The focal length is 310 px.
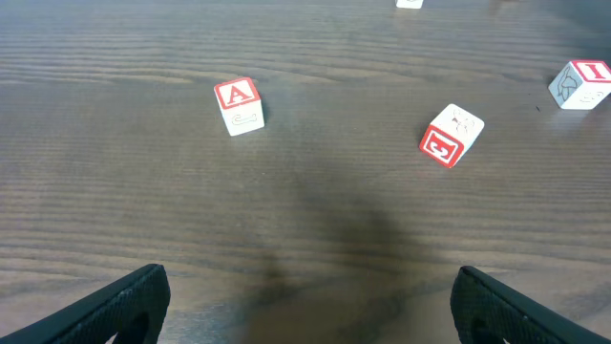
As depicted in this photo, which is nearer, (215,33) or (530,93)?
(530,93)

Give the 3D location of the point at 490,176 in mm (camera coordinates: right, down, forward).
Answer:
(139, 3, 235)

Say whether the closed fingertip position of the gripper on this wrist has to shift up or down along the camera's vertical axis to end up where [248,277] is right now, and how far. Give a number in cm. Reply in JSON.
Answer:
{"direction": "down", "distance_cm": 3.1}

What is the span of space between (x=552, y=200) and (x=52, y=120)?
403mm

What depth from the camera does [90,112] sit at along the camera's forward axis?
10.51 inches

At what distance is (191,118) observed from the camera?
264mm

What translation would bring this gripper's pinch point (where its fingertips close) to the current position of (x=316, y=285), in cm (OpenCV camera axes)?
(0.6, 3.5, 9.4)

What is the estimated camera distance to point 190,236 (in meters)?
0.206

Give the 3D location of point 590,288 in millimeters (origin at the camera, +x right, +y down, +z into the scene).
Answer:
(175, 71, 190)

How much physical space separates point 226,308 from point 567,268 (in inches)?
8.49

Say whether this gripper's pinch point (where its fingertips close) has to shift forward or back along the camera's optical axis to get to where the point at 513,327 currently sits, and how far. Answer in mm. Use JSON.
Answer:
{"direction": "back", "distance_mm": 27}

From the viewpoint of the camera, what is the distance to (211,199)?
0.221m

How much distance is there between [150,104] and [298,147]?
140 millimetres

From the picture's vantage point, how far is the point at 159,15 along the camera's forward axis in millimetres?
352

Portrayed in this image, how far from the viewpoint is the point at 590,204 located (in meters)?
0.223

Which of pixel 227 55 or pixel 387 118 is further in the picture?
pixel 227 55

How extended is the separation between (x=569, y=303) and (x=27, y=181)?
0.375 meters

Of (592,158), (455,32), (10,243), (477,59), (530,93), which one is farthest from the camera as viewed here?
(455,32)

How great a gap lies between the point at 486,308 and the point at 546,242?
0.173 metres

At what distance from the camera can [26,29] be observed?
33.3 cm

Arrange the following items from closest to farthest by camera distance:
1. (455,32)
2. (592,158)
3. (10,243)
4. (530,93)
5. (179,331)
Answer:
(179,331), (10,243), (592,158), (530,93), (455,32)

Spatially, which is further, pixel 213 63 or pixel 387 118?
pixel 213 63

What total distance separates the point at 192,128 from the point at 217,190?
67 mm

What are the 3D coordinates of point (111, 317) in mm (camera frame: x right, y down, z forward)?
(-45, 33, 70)

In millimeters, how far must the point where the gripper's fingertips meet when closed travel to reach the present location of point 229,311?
107

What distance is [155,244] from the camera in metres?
0.202

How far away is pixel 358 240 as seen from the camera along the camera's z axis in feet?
0.676
